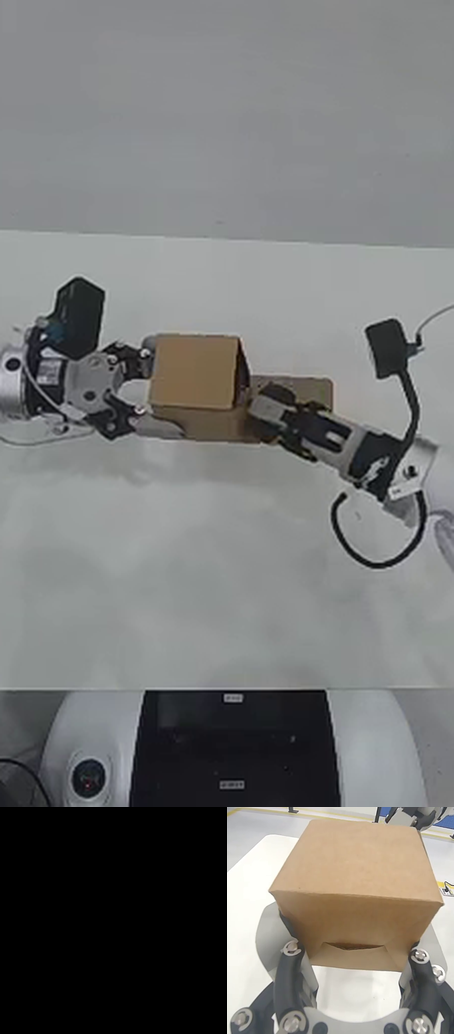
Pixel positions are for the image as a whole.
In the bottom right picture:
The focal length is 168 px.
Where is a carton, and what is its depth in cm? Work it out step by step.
Position in the image: (356, 890)
Edges: (270, 887), (443, 902)
Size in the image = sqrt((443 - 270)^2 + (902 - 887)^2) = 174 px
Real size ≈ 8.0 cm
Depth = focal length * real size / size in the image = 168 * 8.0 / 174 = 7.7 cm
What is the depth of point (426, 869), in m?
0.089
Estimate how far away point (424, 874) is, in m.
0.086
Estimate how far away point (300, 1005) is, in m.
0.068
